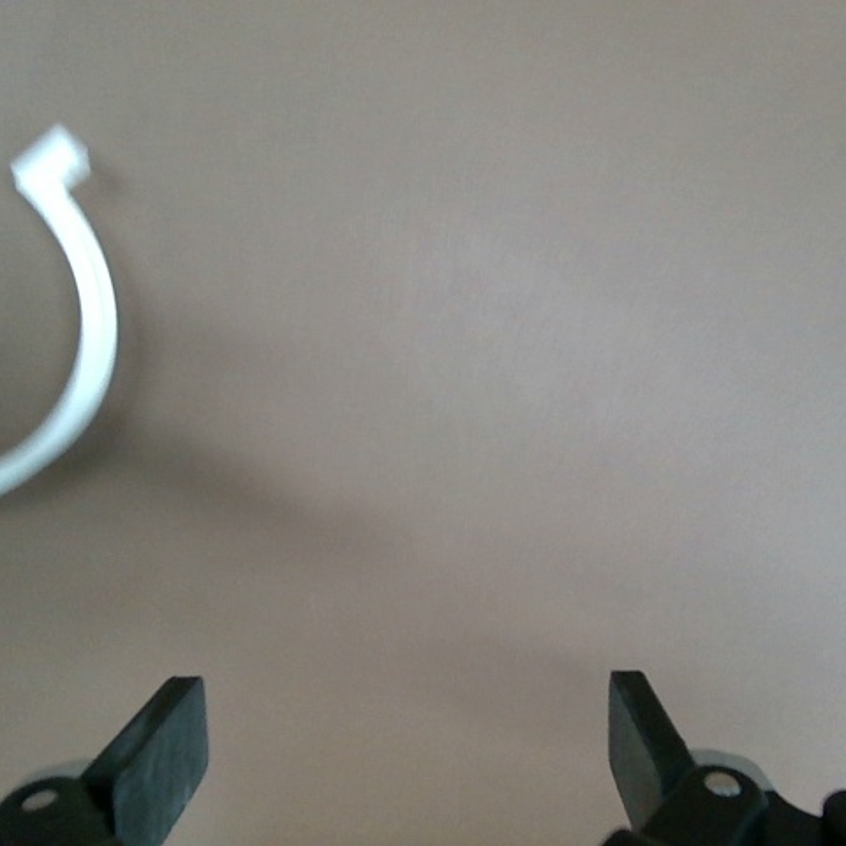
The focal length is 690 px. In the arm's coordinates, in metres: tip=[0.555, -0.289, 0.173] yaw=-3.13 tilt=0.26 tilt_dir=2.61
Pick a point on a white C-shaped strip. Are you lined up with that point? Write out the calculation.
White C-shaped strip: at (50, 168)
Going straight down, the gripper lands at: (349, 481)
Gap right in the image ≈ -0.112 m
Gap up in the image ≈ 0.143 m
Image right, in the arm's axes = (cos(yaw), sin(yaw)) = (cos(-3.13), sin(-3.13)) = (-1.000, -0.012)
Image up, in the arm's axes = (-sin(yaw), cos(yaw)) = (0.012, -1.000)
Move = gap right × image right + gap up × image up = -0.112 × (-1.000, -0.012) + 0.143 × (0.012, -1.000) = (0.114, -0.142) m
Target = tip + move = (0.555, -0.289) + (0.114, -0.142) = (0.669, -0.431) m
Distance to move = √(0.114² + (-0.142)²) = 0.182 m
Lined up (within 0.02 m)? 0.182 ≥ 0.02, so no
